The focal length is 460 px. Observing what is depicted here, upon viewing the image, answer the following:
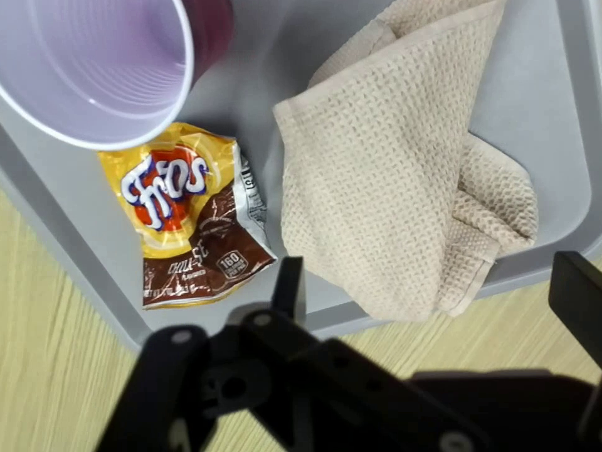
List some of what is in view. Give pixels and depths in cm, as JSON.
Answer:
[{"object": "beige cloth", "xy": [388, 176], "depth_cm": 24.2}, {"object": "gray tray", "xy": [539, 125], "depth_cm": 28.8}]

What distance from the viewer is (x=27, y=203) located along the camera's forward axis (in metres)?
0.359

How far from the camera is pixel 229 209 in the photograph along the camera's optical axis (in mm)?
331

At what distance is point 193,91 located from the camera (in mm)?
316

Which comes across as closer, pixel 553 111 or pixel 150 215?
pixel 553 111

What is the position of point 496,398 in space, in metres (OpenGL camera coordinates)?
(0.037, -0.033, -0.084)

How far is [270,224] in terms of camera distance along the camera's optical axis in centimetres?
35.3

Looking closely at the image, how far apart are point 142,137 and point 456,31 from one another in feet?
0.525

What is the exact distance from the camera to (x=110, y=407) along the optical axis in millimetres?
487

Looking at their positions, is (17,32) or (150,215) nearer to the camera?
(17,32)

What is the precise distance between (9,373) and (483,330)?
0.456 m

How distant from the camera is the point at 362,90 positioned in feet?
0.751

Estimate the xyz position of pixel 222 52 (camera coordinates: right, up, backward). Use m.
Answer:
(-0.047, 0.107, -0.286)

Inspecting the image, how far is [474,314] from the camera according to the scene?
366 millimetres

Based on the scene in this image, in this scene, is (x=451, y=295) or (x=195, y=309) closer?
(x=451, y=295)

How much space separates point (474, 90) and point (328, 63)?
9.3 cm

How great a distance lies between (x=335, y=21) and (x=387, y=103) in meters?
0.086

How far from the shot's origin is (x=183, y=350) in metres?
0.103
